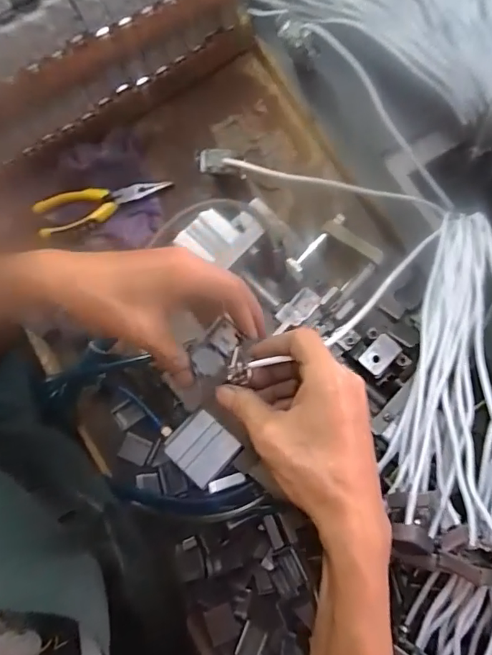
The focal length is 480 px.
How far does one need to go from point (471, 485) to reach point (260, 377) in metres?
0.177

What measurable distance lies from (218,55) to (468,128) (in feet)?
0.993

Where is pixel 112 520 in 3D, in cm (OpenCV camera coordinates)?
(-10.3, 15.7, 41.9)

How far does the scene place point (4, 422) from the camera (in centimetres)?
57.2

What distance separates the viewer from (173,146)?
577 mm

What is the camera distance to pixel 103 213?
0.559m

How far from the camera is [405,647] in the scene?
13.72 inches

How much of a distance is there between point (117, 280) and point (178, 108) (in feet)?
1.099

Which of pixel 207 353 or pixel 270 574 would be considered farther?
pixel 270 574

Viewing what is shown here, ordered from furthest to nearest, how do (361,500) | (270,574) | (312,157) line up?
1. (312,157)
2. (270,574)
3. (361,500)

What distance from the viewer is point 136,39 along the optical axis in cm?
49.7

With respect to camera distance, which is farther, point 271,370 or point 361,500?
point 271,370

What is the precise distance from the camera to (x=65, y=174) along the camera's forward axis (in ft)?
1.816

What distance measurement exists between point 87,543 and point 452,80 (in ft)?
1.858

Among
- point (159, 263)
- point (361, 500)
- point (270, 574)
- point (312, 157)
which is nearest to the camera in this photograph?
point (361, 500)

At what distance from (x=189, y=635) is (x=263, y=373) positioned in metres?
0.266

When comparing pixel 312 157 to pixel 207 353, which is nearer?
pixel 207 353

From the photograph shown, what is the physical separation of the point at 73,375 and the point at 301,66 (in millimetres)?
432

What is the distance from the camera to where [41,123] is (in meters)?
0.524

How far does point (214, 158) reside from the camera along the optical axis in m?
0.508

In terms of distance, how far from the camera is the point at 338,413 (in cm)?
28.8

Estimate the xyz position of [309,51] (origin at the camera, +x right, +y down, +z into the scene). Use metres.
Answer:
(0.079, -0.317, 0.545)

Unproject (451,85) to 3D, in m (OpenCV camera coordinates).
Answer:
(0.233, -0.270, 0.505)
